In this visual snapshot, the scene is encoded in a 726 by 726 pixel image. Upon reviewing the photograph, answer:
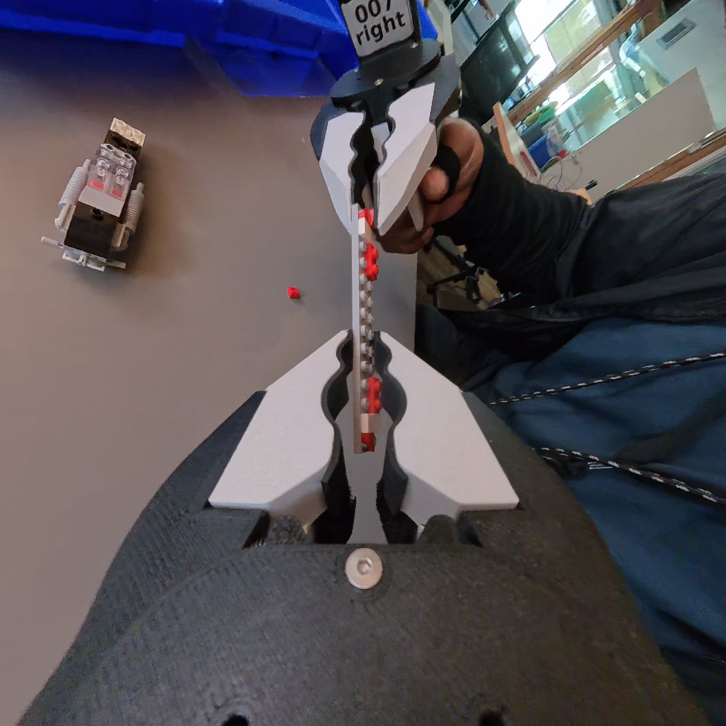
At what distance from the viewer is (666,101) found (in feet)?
12.500

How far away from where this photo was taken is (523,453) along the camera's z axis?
7.5cm

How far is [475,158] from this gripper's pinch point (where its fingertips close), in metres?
0.192

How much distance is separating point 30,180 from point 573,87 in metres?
7.075

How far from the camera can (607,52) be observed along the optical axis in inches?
181.36

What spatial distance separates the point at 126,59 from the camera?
8.63 inches

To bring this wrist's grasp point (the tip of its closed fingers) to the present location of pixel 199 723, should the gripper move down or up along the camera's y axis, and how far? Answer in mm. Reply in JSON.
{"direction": "down", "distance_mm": 59}

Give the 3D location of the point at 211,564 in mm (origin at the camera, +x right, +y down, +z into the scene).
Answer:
(-25, 34, 51)

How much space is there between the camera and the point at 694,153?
12.546ft

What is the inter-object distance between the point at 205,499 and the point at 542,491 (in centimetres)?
7.2

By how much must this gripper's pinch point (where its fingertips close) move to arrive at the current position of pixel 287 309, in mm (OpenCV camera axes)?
(-61, -27, 92)

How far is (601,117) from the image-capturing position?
178.13 inches

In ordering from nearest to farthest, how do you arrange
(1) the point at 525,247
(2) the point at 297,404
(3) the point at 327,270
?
(2) the point at 297,404 → (3) the point at 327,270 → (1) the point at 525,247

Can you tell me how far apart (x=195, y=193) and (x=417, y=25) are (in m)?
0.184

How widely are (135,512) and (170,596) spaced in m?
0.129

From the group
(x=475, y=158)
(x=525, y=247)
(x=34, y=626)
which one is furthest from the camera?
(x=525, y=247)

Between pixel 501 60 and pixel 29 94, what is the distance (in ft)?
9.485

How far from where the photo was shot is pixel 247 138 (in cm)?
27.6

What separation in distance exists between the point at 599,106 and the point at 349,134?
22.169ft

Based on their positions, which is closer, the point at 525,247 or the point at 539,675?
the point at 539,675

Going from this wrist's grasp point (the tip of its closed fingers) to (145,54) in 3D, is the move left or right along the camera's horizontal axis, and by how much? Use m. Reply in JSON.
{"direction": "left", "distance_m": 0.165}

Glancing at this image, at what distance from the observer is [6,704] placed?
10.6 cm

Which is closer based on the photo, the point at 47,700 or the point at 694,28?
the point at 47,700

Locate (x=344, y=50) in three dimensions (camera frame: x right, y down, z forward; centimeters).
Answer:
(-2.3, -39.7, 38.7)

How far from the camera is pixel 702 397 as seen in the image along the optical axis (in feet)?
0.724

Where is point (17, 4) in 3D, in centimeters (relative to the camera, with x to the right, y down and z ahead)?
(-17.3, -18.0, 15.3)

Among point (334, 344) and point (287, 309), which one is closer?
point (334, 344)
